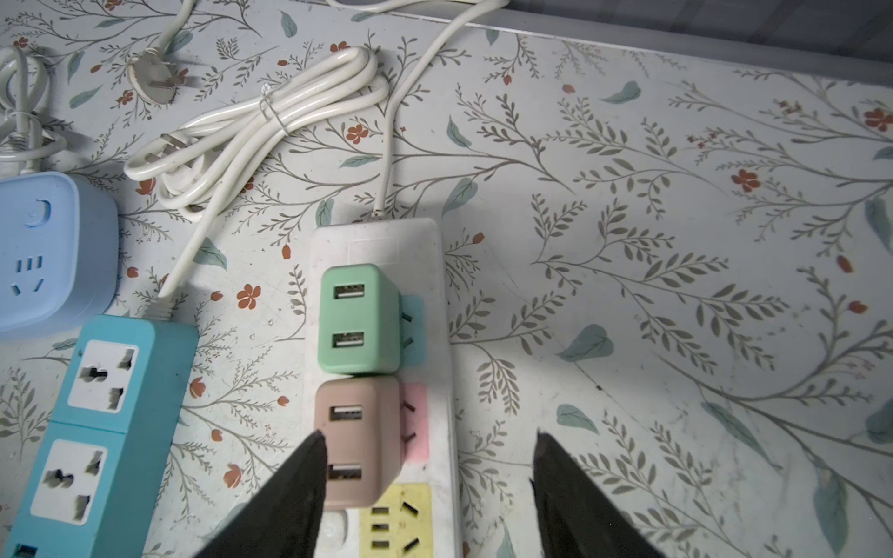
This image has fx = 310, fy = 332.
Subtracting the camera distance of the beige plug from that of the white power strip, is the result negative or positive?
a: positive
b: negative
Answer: a
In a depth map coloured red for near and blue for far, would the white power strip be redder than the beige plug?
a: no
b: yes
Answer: a
